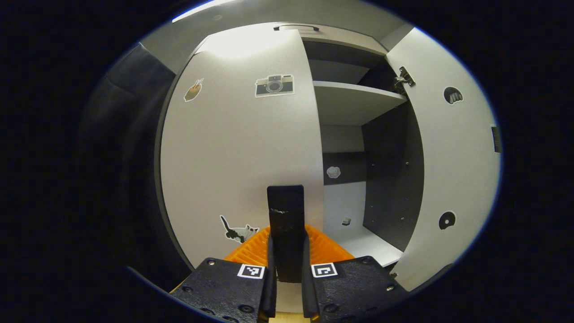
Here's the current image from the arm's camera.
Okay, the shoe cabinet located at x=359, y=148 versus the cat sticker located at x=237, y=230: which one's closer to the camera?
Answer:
The cat sticker is in front.
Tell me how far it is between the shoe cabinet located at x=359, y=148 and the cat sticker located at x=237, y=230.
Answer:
About 469 millimeters apart.
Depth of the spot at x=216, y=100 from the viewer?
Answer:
Its depth is about 169 millimeters.
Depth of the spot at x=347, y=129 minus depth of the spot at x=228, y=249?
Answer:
299 millimeters, approximately.
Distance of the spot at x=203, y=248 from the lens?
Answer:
Roughly 166 millimeters from the viewpoint.
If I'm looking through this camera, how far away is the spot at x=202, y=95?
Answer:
That's 171 millimeters.
